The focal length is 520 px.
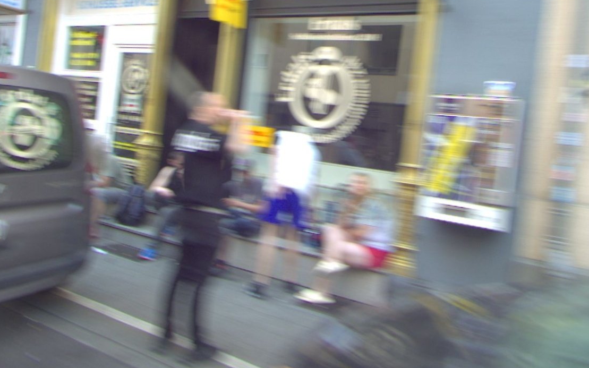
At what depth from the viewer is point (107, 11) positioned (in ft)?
24.3

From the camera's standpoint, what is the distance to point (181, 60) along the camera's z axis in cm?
679

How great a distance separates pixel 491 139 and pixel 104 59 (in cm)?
681

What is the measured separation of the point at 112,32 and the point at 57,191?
4.28m

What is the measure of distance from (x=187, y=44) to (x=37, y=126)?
3.12 meters

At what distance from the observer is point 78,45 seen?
7.87 metres

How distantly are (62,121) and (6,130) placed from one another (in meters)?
0.46

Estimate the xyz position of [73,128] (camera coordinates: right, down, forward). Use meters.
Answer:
(-1.58, -0.38, 3.75)

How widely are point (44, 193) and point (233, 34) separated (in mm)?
3056

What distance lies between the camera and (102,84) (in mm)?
7386

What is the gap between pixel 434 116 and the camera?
4.41 meters

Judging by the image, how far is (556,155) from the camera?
421 centimetres

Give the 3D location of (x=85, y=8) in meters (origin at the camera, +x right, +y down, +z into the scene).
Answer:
(-3.09, -2.51, 7.68)

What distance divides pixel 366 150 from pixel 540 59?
5.46 m

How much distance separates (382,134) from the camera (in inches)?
402

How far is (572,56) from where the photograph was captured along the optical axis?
13.6 feet

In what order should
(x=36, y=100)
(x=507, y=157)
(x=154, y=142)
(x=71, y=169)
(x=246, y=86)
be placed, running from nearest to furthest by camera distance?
(x=36, y=100) → (x=71, y=169) → (x=507, y=157) → (x=246, y=86) → (x=154, y=142)

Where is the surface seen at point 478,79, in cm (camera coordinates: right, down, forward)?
(161, -88, 451)

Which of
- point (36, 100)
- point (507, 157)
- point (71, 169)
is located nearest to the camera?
point (36, 100)

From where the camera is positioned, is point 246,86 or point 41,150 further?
point 246,86

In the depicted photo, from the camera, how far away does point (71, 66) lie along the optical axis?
7946 millimetres

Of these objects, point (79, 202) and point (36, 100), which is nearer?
point (36, 100)
